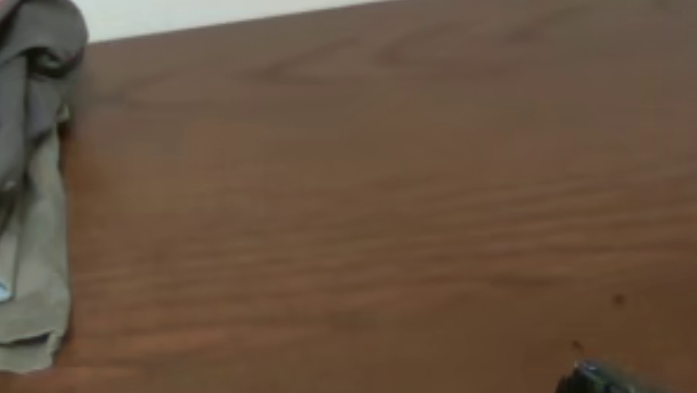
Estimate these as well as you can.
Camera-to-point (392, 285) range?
37.3cm
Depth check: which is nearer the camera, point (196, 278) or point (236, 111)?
Point (196, 278)
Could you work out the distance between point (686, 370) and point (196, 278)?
20.9cm
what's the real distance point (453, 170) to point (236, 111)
14.4cm
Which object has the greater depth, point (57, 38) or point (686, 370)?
Point (57, 38)
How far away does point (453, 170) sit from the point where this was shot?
45.6cm
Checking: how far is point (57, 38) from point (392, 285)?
23.5cm
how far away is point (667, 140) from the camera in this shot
49.3cm
